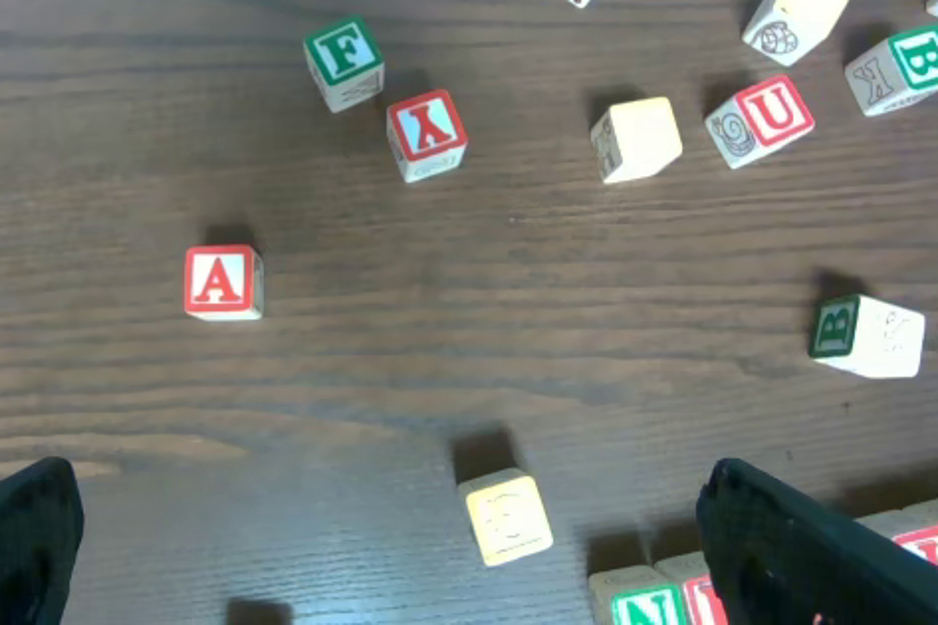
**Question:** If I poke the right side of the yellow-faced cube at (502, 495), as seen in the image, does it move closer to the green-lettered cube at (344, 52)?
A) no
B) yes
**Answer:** B)

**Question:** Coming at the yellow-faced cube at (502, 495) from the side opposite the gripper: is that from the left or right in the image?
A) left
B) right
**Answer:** B)

